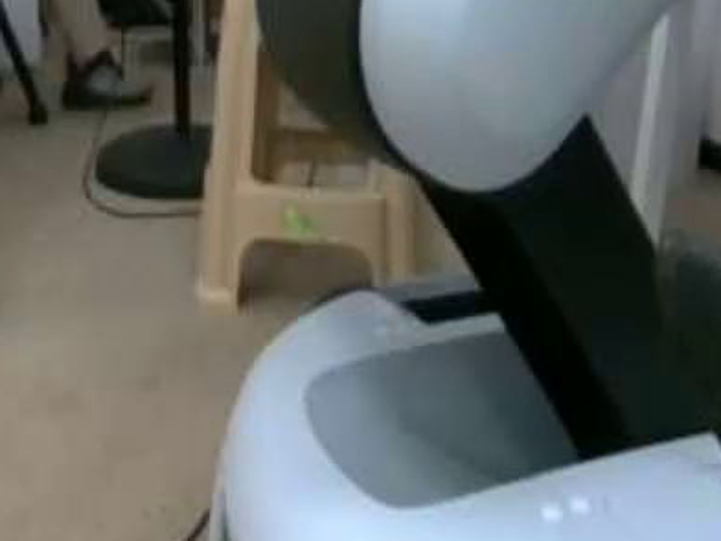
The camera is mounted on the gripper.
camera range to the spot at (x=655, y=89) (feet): 4.9
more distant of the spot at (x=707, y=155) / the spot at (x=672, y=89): spot at (x=707, y=155)
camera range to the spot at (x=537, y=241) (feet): 1.8
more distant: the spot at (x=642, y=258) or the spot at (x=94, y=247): spot at (x=94, y=247)
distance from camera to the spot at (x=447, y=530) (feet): 1.7
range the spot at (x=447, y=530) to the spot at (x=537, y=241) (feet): 0.5
